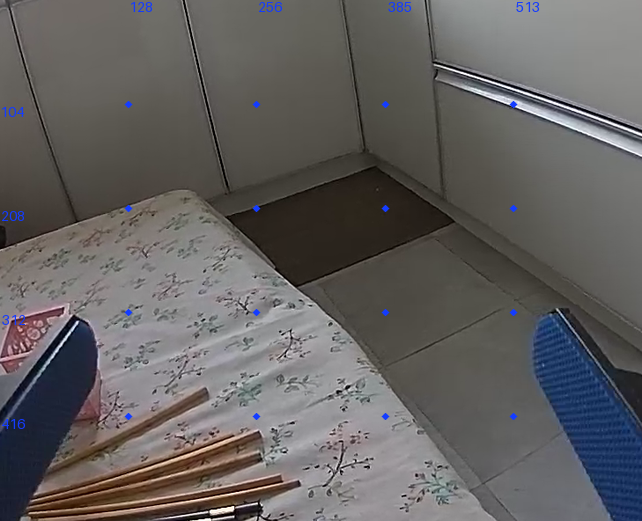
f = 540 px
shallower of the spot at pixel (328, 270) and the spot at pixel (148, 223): spot at pixel (148, 223)
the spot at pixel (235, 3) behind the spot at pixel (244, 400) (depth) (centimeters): 64.3
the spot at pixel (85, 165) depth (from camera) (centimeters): 119.6
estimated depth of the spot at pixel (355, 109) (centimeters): 142.1
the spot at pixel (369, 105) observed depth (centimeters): 135.7
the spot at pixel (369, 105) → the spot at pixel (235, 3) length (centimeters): 43.1
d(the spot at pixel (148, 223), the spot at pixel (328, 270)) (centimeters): 48.1
